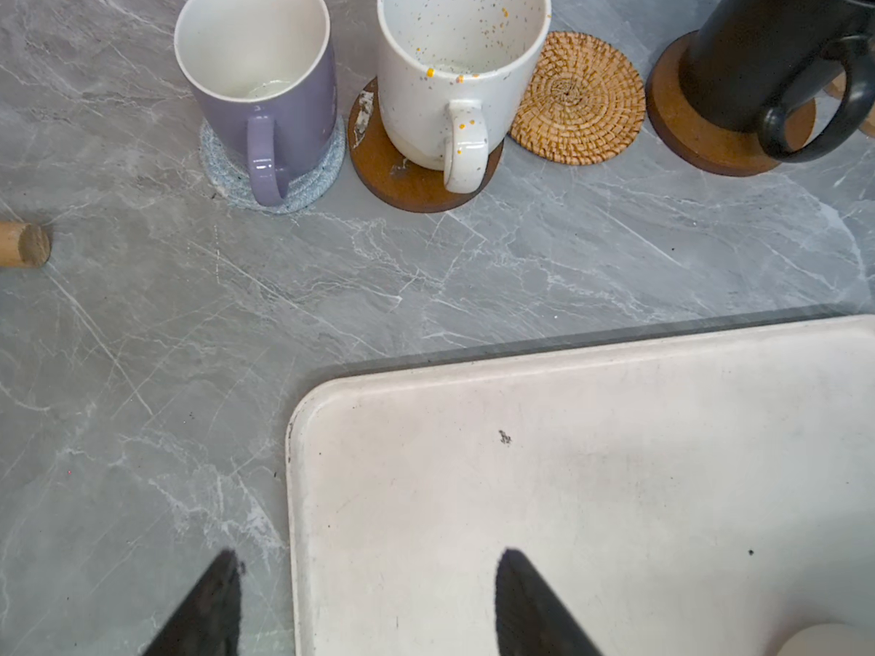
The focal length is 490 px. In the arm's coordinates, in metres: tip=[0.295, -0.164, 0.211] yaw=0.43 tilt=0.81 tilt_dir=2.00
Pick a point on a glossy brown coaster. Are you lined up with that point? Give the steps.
Glossy brown coaster: pixel (398, 176)
Spot straight below the gripper: (373, 518)
Error right in the picture ≈ 0.018 m
Error up in the picture ≈ 0.202 m
Picture right, in the arm's axes = (cos(yaw), sin(yaw)) = (cos(0.43), sin(0.43)) = (0.909, 0.417)
Picture up, in the arm's axes = (-sin(yaw), cos(yaw)) = (-0.417, 0.909)
Move = error right * picture right + error up * picture up = 0.018 * (0.909, 0.417) + 0.202 * (-0.417, 0.909) = (-0.068, 0.191) m
New position = tip + move = (0.295, -0.164) + (-0.068, 0.191) = (0.227, 0.027) m
Length of the move = sqrt((-0.068)^2 + 0.191^2) = 0.203 m
Lined up (within 0.02 m)? 0.203 >= 0.02, so no
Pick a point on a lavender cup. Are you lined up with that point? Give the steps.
Lavender cup: pixel (264, 70)
Spot straight below the gripper: (373, 518)
Error right in the picture ≈ -0.075 m
Error up in the picture ≈ 0.271 m
Picture right, in the arm's axes = (cos(yaw), sin(yaw)) = (cos(0.43), sin(0.43)) = (0.909, 0.417)
Picture up, in the arm's axes = (-sin(yaw), cos(yaw)) = (-0.417, 0.909)
Move = error right * picture right + error up * picture up = -0.075 * (0.909, 0.417) + 0.271 * (-0.417, 0.909) = (-0.181, 0.215) m
New position = tip + move = (0.295, -0.164) + (-0.181, 0.215) = (0.114, 0.051) m
Length of the move = sqrt((-0.181)^2 + 0.215^2) = 0.281 m
Lined up (within 0.02 m)? 0.281 >= 0.02, so no
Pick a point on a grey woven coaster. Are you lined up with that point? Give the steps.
Grey woven coaster: pixel (316, 180)
Spot straight below the gripper: (373, 518)
Error right in the picture ≈ -0.039 m
Error up in the picture ≈ 0.204 m
Picture right, in the arm's axes = (cos(yaw), sin(yaw)) = (cos(0.43), sin(0.43)) = (0.909, 0.417)
Picture up, in the arm's axes = (-sin(yaw), cos(yaw)) = (-0.417, 0.909)
Move = error right * picture right + error up * picture up = -0.039 * (0.909, 0.417) + 0.204 * (-0.417, 0.909) = (-0.121, 0.169) m
New position = tip + move = (0.295, -0.164) + (-0.121, 0.169) = (0.174, 0.005) m
Length of the move = sqrt((-0.121)^2 + 0.169^2) = 0.208 m
Lined up (within 0.02 m)? 0.208 >= 0.02, so no
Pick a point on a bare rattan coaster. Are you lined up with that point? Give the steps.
Bare rattan coaster: pixel (577, 96)
Spot straight below the gripper: (373, 518)
Error right in the picture ≈ 0.149 m
Error up in the picture ≈ 0.264 m
Picture right, in the arm's axes = (cos(yaw), sin(yaw)) = (cos(0.43), sin(0.43)) = (0.909, 0.417)
Picture up, in the arm's axes = (-sin(yaw), cos(yaw)) = (-0.417, 0.909)
Move = error right * picture right + error up * picture up = 0.149 * (0.909, 0.417) + 0.264 * (-0.417, 0.909) = (0.025, 0.302) m
New position = tip + move = (0.295, -0.164) + (0.025, 0.302) = (0.320, 0.138) m
Length of the move = sqrt(0.025^2 + 0.302^2) = 0.303 m
Lined up (within 0.02 m)? 0.303 >= 0.02, so no
